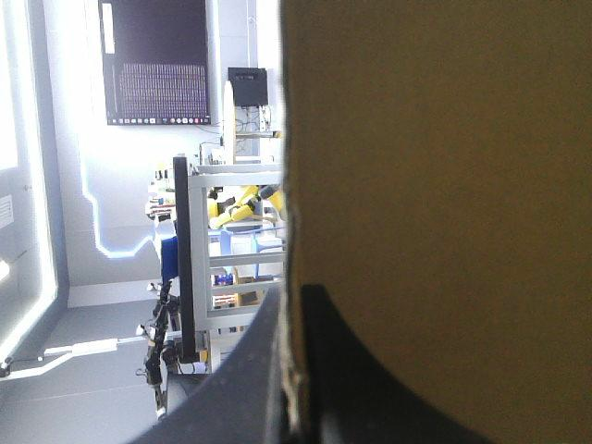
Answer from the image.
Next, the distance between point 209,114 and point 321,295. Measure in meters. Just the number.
4.83
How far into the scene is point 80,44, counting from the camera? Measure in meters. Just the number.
4.39
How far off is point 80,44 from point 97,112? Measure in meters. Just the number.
0.64
